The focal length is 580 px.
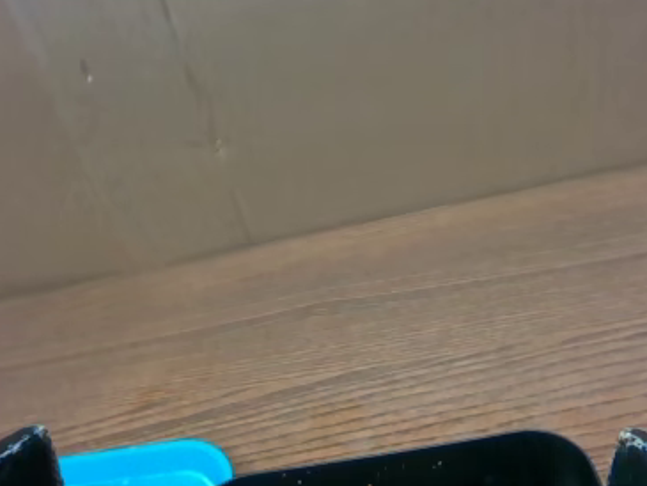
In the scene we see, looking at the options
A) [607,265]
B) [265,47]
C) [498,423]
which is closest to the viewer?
[498,423]

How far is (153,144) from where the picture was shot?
0.617 meters

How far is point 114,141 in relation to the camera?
618 millimetres

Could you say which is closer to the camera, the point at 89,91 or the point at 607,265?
the point at 607,265

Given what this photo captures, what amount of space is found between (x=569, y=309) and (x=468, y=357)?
0.277 feet

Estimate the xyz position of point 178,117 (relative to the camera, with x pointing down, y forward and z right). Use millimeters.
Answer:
(-130, 602, -151)

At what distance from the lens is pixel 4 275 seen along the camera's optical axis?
710 millimetres

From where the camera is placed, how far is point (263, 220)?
0.651m

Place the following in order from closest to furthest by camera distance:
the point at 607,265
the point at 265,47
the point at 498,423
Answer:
the point at 498,423 < the point at 607,265 < the point at 265,47

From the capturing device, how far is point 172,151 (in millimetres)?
620

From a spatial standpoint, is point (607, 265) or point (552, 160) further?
point (552, 160)

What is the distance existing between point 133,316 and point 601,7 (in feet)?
1.772

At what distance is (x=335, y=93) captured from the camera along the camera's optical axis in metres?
0.580

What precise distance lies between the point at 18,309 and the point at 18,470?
2.226ft

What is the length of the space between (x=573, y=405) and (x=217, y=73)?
442 millimetres

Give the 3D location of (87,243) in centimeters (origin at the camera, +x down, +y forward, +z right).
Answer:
(0.1, 68.1, -27.8)

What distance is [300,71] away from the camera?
573 mm

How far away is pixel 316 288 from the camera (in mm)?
538

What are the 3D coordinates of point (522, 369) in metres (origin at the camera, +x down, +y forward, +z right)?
(0.081, 0.366, 0.127)

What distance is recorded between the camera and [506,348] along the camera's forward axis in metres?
0.390

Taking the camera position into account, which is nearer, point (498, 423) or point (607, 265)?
point (498, 423)

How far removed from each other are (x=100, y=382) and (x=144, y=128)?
0.878 ft

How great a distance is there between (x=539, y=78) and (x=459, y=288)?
23.8cm
